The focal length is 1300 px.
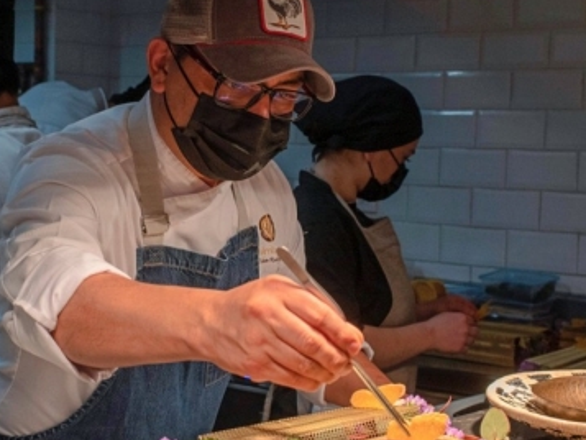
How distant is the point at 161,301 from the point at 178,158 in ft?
2.35

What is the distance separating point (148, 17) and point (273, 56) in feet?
12.6

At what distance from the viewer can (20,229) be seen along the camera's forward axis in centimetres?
218

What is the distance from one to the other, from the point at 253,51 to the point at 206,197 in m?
0.37

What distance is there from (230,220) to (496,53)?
2.55m

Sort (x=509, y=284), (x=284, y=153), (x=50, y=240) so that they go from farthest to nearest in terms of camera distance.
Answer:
(x=284, y=153) > (x=509, y=284) > (x=50, y=240)

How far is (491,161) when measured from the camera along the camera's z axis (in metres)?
4.97

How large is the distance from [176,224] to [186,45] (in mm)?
356

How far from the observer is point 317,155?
13.8ft

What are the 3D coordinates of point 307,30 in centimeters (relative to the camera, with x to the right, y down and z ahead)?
(3, -36, 245)

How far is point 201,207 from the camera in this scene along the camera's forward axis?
257 cm

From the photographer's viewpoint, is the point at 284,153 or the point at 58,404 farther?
the point at 284,153

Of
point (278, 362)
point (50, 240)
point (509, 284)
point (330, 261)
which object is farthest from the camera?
point (509, 284)

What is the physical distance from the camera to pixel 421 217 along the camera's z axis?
17.0ft

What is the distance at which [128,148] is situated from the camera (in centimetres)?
246

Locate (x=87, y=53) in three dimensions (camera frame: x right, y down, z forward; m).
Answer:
(-0.96, -0.78, 6.06)

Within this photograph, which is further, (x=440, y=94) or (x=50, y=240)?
(x=440, y=94)

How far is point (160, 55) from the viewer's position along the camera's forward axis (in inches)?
97.0

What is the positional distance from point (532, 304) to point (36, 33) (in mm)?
2680

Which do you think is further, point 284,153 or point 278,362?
point 284,153

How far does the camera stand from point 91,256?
2.04 meters

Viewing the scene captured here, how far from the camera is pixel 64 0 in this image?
5926mm

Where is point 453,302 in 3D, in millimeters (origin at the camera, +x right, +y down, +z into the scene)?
(542, 279, 4393)
